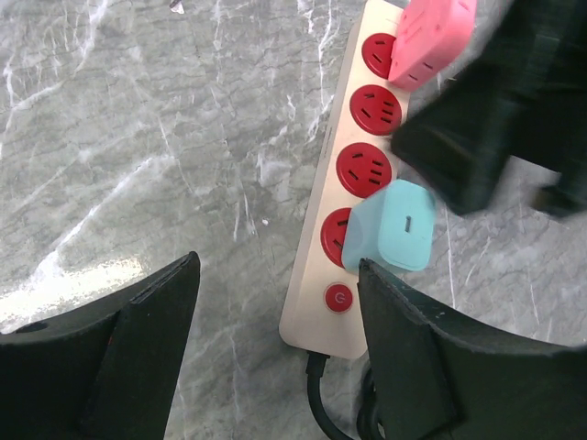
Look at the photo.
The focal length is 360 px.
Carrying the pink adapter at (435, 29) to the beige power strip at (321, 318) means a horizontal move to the left in the frame.
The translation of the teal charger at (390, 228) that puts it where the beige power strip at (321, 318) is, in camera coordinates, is 3.0 cm to the left, 5.0 cm down and 3.0 cm forward.
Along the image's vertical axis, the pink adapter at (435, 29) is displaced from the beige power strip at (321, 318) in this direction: up.
